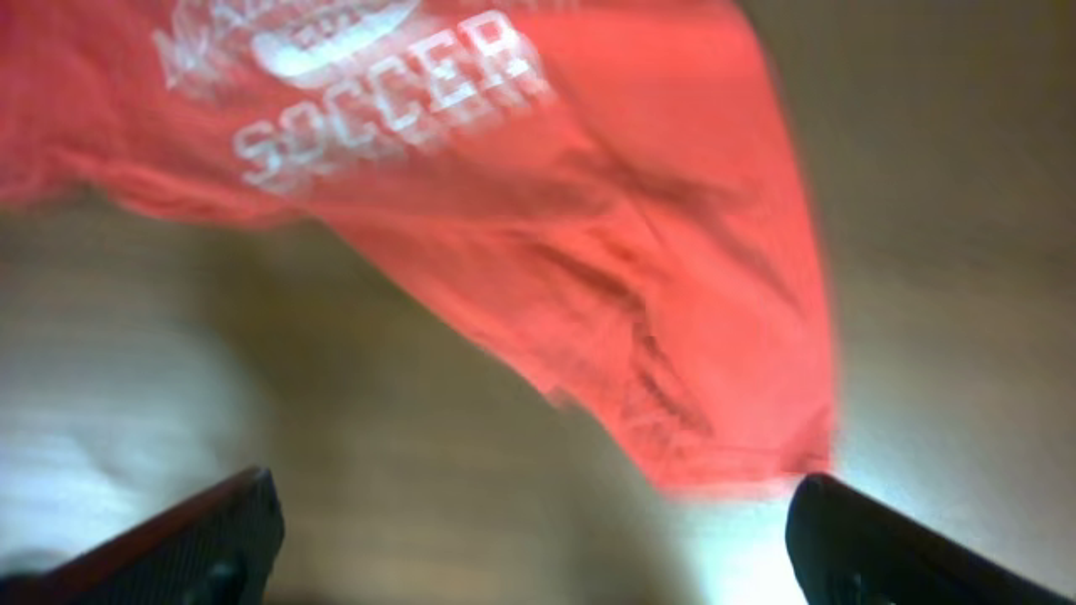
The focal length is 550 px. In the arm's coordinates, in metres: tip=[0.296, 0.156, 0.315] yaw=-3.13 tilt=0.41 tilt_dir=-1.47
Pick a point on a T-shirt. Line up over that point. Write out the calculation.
T-shirt: at (532, 143)
Where the gripper would land: (552, 334)
Offset right in the picture ≈ -0.016 m
Offset up in the picture ≈ 0.149 m
Picture right, in the arm's axes = (cos(yaw), sin(yaw)) = (cos(-3.13), sin(-3.13)) = (-1.000, -0.012)
Picture up, in the arm's axes = (-sin(yaw), cos(yaw)) = (0.012, -1.000)
Move = offset right × picture right + offset up × picture up = -0.016 × (-1.000, -0.012) + 0.149 × (0.012, -1.000) = (0.018, -0.149) m
Goal = tip + move = (0.296, 0.156) + (0.018, -0.149) = (0.314, 0.007) m
Length of the move = √(0.018² + (-0.149)²) = 0.150 m
Lined up before moving (within 0.02 m)? 0.150 ≥ 0.02, so no
